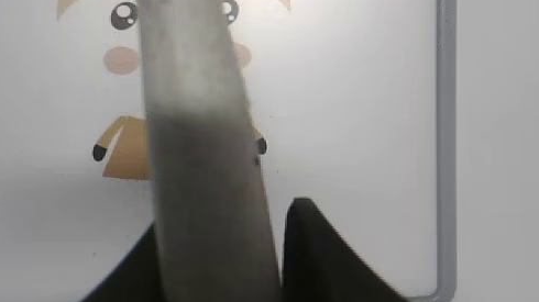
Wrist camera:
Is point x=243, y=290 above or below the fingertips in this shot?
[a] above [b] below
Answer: [b]
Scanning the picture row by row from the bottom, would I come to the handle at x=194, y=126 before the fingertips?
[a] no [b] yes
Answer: [a]
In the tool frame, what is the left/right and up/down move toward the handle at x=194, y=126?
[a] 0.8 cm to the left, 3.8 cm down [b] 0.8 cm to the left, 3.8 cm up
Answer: [b]
